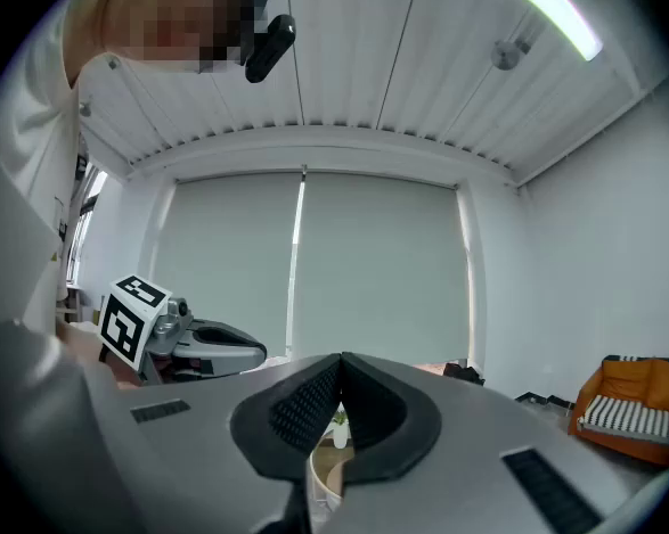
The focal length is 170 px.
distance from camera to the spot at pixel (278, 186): 70.0 inches
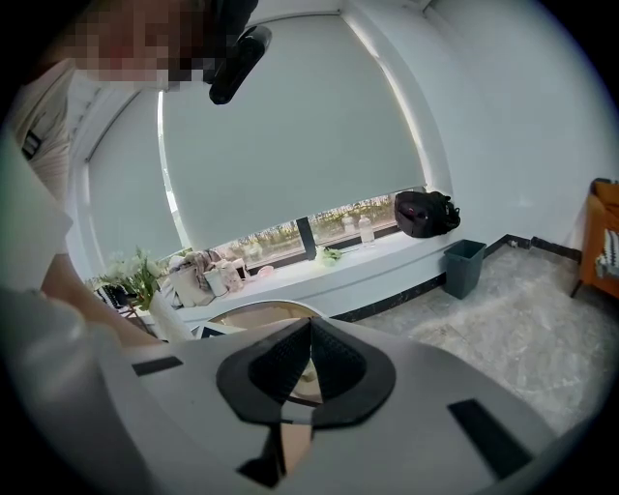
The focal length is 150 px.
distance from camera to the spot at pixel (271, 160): 31.3 inches
